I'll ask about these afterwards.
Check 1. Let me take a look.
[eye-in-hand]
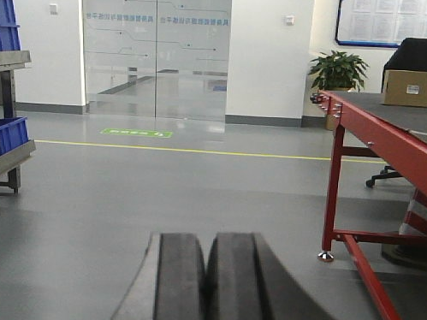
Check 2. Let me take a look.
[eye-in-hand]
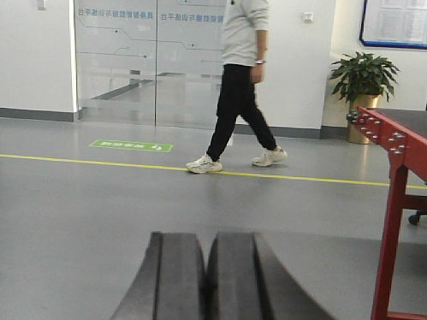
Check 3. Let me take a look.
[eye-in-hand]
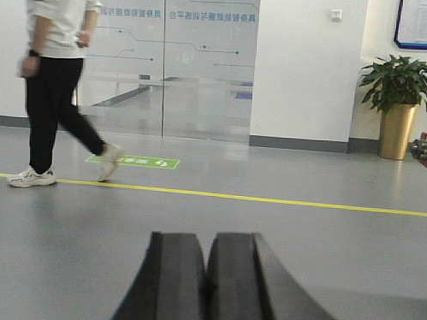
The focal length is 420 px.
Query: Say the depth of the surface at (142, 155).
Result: The camera is 3.50 metres from the surface at (142, 155).
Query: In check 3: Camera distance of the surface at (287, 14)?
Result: Estimated at 3.75 metres.
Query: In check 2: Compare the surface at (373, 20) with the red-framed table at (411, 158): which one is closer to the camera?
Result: I'd say the red-framed table at (411, 158).
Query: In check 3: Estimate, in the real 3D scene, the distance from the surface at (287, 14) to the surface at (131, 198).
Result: Roughly 2.24 metres.
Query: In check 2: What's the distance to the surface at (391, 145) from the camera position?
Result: Its depth is about 1.37 metres.
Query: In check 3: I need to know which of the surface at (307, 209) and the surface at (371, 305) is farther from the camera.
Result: The surface at (307, 209), it's more distant.
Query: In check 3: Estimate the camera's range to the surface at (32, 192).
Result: About 2.62 metres from the camera.
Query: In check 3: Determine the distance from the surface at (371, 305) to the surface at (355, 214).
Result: Around 0.94 metres.
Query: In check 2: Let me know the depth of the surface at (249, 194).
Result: The depth is 2.79 metres.
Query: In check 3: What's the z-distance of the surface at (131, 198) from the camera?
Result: It's 2.63 metres away.
